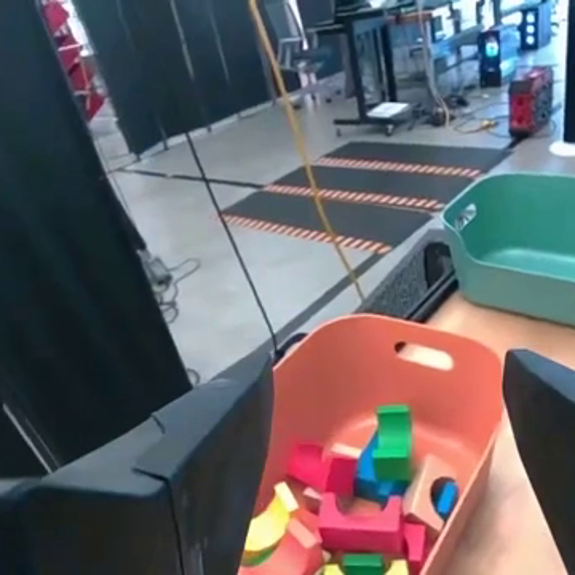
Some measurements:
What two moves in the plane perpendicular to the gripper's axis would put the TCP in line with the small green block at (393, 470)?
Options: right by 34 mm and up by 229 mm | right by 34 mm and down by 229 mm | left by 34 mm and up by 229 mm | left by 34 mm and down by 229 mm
right by 34 mm and down by 229 mm
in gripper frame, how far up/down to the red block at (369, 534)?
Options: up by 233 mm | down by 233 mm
down by 233 mm
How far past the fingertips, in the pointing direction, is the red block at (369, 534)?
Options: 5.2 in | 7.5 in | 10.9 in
7.5 in
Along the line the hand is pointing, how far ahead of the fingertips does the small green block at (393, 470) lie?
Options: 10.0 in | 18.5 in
10.0 in
